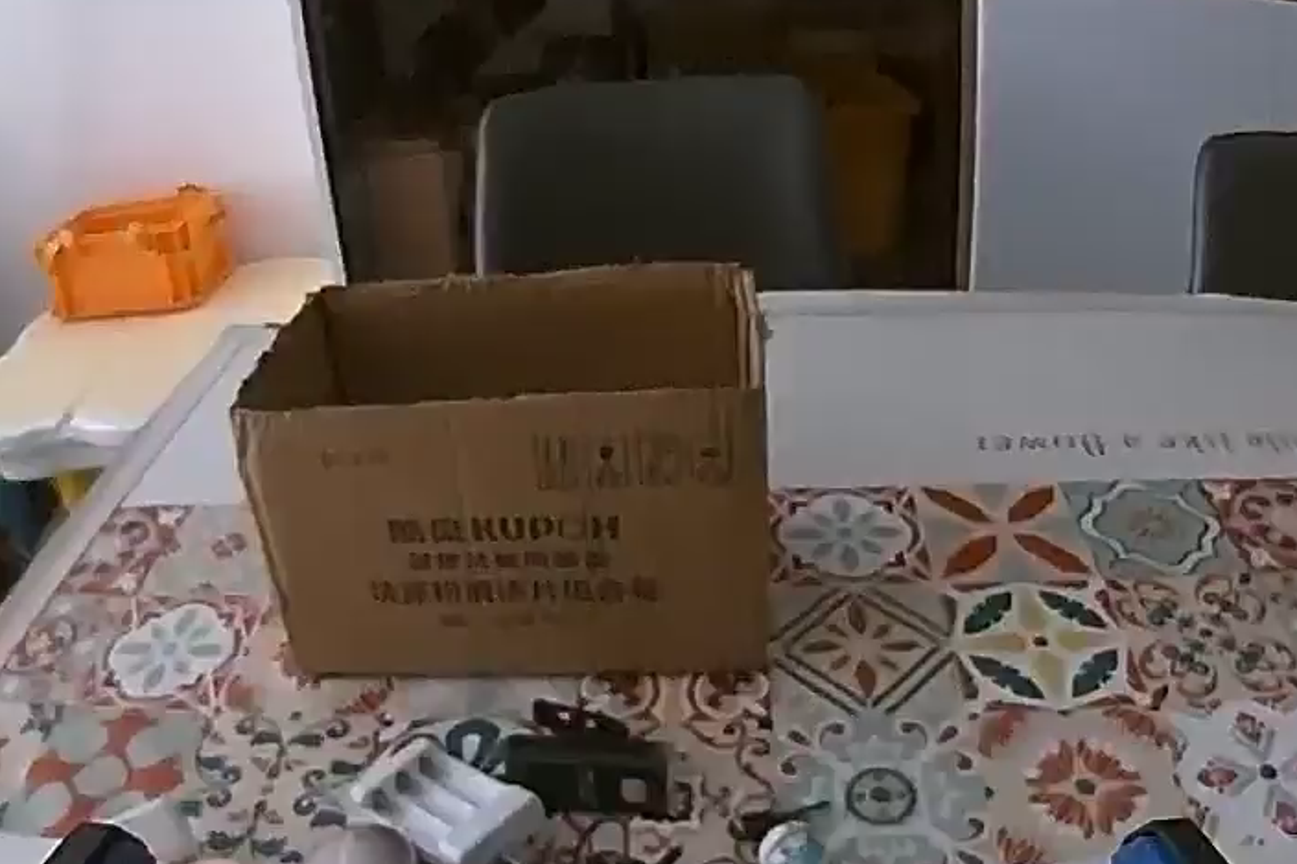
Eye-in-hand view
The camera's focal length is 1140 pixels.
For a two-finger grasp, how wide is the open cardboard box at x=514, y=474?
0.231 m, roughly.
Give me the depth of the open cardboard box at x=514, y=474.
Somewhere near 0.477 m.
